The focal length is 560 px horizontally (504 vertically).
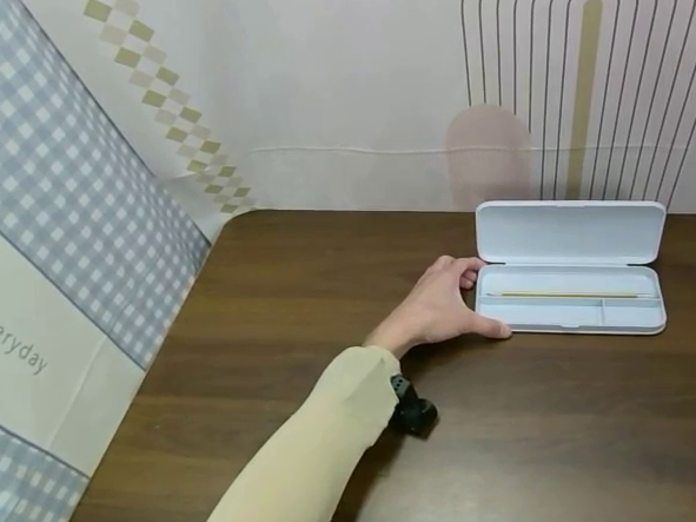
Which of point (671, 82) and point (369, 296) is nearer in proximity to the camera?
point (671, 82)

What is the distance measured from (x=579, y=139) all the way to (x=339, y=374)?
1.247ft

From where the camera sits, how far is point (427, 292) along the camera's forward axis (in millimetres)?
569

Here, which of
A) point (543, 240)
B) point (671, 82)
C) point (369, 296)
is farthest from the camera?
point (369, 296)

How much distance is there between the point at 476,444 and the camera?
0.523m

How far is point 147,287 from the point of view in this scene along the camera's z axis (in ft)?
2.171

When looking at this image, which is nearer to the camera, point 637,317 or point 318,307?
point 637,317

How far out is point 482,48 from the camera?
527 mm

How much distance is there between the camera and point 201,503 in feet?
1.829

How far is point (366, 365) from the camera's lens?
501 millimetres

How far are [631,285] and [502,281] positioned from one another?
0.143 m

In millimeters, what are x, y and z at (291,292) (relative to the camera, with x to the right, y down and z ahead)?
(-64, 41, 702)

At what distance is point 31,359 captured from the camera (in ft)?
1.683

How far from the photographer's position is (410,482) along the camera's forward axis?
0.517m

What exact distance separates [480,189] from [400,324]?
248 mm

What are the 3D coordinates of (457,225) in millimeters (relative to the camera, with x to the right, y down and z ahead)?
(147, -52, 741)

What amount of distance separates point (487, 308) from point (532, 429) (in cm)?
15.3

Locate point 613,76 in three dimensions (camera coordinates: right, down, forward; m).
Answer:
(0.265, -0.206, 0.517)

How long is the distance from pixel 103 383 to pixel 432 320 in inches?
12.69

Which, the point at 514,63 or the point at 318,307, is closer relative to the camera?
the point at 514,63

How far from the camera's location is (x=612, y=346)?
54.8cm

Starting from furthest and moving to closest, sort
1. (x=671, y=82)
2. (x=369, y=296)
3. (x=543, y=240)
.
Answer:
(x=369, y=296), (x=543, y=240), (x=671, y=82)

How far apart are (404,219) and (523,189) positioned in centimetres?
17.0
